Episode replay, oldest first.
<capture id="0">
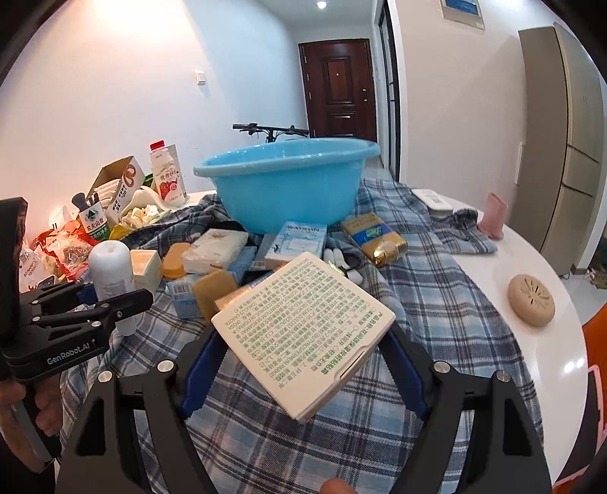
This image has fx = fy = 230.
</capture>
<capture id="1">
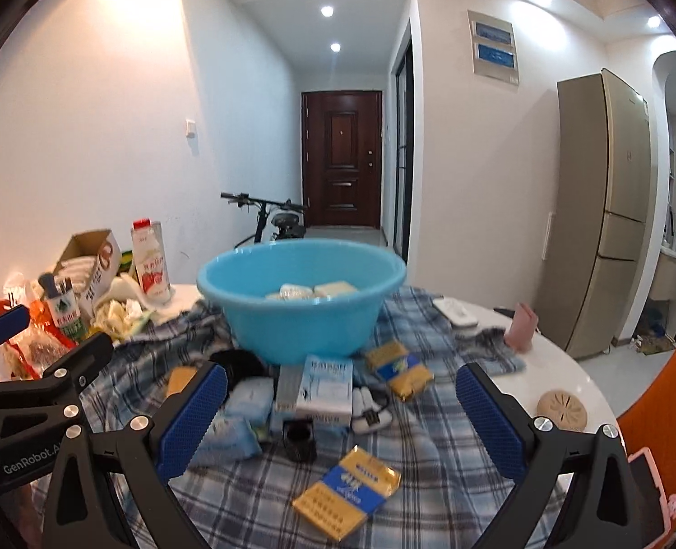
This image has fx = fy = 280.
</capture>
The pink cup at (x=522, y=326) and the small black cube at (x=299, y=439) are 364 mm apart.
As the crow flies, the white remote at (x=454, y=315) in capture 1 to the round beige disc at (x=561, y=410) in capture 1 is 259 mm.
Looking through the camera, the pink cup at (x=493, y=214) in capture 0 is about 282 mm away.
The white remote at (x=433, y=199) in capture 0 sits 389 mm from the camera.
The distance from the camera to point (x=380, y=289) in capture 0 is 222 mm.
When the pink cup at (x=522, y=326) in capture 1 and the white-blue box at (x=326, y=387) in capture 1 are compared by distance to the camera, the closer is the white-blue box.
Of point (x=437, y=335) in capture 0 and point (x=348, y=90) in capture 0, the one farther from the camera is point (x=348, y=90) in capture 0.
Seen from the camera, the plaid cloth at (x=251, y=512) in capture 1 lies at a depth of 166 mm.
